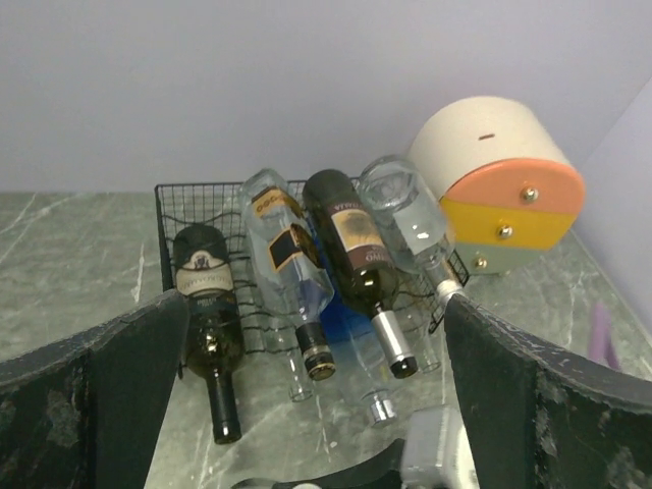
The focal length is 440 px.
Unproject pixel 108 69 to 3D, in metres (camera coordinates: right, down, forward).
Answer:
(-0.295, -0.237, 0.598)

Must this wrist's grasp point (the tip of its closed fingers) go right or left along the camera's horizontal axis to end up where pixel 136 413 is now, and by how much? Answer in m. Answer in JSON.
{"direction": "left", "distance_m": 0.044}

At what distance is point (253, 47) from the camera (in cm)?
61.3

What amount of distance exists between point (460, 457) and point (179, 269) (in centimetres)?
46.0

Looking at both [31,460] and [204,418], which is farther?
[204,418]

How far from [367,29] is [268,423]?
548mm

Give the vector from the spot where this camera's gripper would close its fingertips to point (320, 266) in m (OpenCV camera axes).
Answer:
(-0.002, 0.007, 0.355)

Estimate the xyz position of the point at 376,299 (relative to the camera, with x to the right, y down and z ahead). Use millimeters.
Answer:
(58, 62, 500)

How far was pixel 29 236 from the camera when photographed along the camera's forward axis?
2.120 feet

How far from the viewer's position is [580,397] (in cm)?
7.1

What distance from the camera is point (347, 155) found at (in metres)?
0.786

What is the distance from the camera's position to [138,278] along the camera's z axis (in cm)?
63.4

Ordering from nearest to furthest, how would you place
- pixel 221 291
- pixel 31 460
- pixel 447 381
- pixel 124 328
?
pixel 31 460 → pixel 124 328 → pixel 221 291 → pixel 447 381

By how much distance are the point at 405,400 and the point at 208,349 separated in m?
0.271

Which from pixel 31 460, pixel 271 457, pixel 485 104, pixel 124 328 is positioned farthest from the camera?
pixel 485 104

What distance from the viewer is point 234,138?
715 millimetres

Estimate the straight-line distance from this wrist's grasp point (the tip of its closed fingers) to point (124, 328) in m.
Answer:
0.063

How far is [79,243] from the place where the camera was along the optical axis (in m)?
0.656

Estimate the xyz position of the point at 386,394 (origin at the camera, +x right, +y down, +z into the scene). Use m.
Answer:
(0.073, 0.180, 0.525)

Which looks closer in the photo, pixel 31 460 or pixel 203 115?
pixel 31 460

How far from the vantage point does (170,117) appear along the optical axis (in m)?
0.666

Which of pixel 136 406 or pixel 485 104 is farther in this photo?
pixel 485 104

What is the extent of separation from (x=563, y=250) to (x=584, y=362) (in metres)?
0.881

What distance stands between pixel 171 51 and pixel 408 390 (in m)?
0.563

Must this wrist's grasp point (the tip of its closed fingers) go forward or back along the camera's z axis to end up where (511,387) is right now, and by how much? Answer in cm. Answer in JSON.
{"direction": "back", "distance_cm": 5.4}

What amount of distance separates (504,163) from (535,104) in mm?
289

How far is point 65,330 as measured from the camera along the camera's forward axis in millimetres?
564
